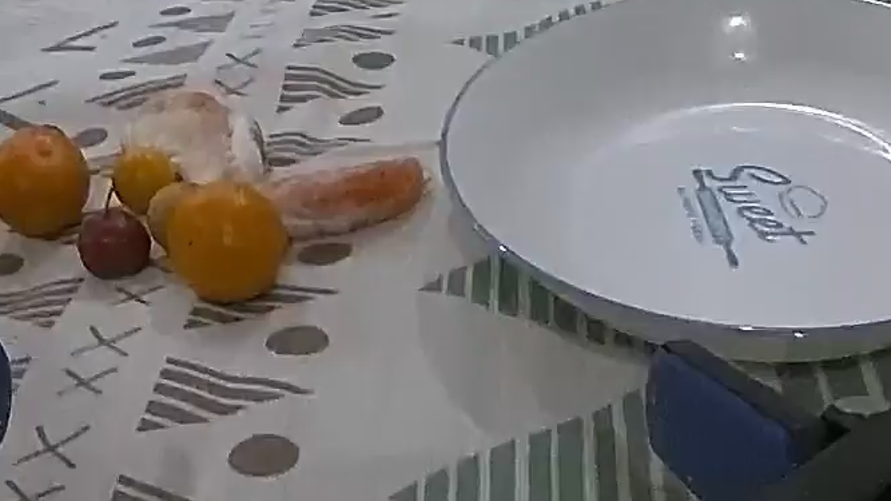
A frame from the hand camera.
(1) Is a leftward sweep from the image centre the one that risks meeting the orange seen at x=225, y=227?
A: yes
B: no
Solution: A
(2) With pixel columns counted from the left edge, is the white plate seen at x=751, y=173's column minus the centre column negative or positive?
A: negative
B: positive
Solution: B
